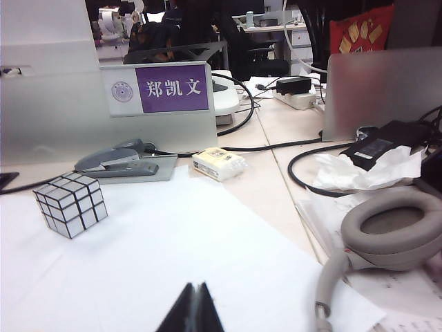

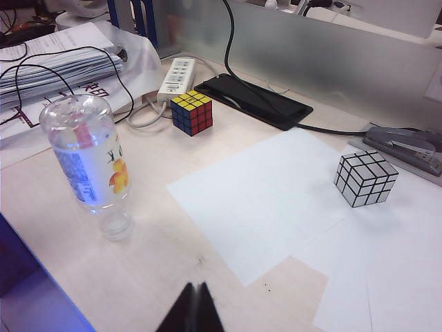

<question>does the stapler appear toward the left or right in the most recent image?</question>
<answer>right</answer>
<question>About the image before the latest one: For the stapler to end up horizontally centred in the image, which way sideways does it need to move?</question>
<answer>right</answer>
